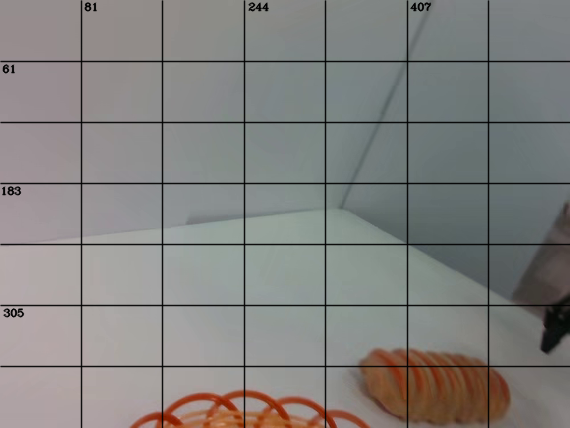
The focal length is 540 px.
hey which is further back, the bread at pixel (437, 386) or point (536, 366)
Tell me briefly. Point (536, 366), I'd say.
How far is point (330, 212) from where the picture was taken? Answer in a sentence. The depth is 0.88 meters.
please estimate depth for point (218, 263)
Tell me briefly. About 0.55 meters from the camera.
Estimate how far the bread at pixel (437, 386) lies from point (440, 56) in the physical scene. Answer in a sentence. It comes to 0.57 meters.
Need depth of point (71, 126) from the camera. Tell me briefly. About 0.43 meters from the camera.
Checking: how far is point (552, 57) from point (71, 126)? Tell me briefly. Approximately 0.68 meters.
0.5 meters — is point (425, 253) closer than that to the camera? nope
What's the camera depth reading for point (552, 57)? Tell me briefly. Close to 0.78 meters.
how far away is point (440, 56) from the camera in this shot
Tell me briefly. 0.84 meters from the camera.
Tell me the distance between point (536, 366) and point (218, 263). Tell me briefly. 0.38 meters
